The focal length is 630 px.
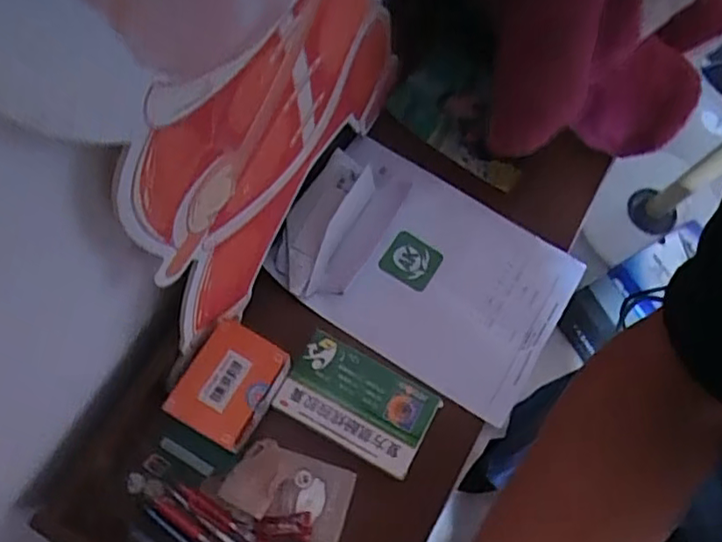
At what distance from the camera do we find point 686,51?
671 mm

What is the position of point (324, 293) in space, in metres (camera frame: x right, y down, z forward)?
(-0.037, 0.023, 0.642)

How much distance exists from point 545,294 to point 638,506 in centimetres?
38.0

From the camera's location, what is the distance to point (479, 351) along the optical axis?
646 millimetres

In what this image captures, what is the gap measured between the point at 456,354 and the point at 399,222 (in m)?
0.151

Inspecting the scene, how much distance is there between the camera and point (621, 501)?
0.989ft

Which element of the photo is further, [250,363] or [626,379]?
[250,363]

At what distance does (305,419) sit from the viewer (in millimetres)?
591

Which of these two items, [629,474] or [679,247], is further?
[679,247]

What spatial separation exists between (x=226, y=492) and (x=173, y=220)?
0.855 feet

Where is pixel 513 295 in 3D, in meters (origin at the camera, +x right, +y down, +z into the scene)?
(0.160, 0.026, 0.663)

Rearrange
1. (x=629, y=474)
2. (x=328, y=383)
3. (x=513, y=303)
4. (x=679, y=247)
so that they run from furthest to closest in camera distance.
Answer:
(x=679, y=247) > (x=513, y=303) > (x=328, y=383) > (x=629, y=474)

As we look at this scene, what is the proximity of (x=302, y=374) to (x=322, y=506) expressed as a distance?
12.1 centimetres

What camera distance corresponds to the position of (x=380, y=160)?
2.301 feet

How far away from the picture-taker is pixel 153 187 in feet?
1.249

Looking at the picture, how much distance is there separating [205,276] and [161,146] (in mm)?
166

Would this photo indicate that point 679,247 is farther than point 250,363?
Yes

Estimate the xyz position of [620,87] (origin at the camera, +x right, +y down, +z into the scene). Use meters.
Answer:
(0.264, -0.186, 0.638)

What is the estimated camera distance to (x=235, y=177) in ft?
1.501

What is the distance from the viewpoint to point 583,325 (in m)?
1.210

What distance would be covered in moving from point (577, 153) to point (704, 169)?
0.700 metres

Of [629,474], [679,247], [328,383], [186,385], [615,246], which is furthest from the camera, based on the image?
[615,246]

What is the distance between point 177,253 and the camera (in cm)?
44.8
